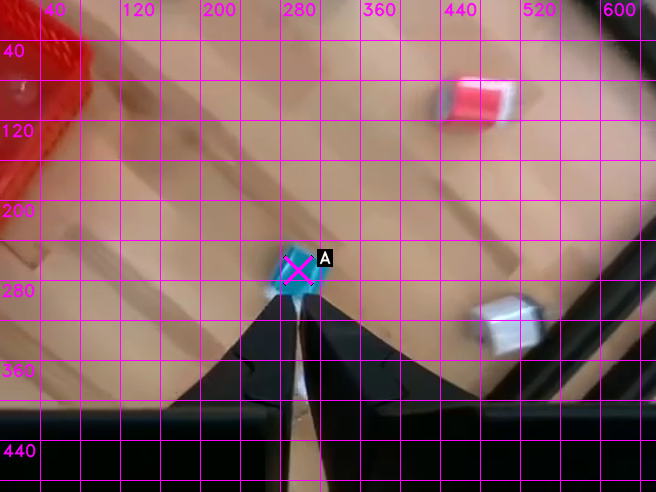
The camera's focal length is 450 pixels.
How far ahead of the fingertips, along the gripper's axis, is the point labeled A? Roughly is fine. ~16 centimeters.
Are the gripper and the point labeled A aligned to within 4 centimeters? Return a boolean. False
